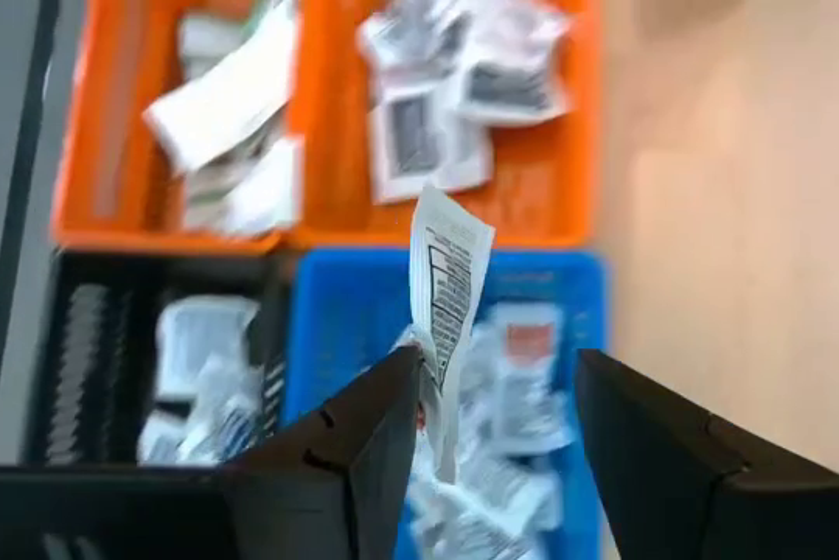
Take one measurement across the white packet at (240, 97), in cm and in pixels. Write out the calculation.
True span ≈ 3.7 cm
Endpoints: (216, 66), (262, 125)
Span in the image = √((262 - 216)² + (125 - 66)²) = 75 px
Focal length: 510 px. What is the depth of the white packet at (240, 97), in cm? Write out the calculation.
Depth = focal length · true span / span in the image = 510 · 3.7 / 75 = 25.2 cm
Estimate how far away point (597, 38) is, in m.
0.178
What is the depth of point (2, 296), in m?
1.297
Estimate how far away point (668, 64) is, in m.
0.227
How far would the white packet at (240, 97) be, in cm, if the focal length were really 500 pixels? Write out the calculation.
Depth = focal length · true span / span in the image = 500 · 3.7 / 75 = 24.7 cm
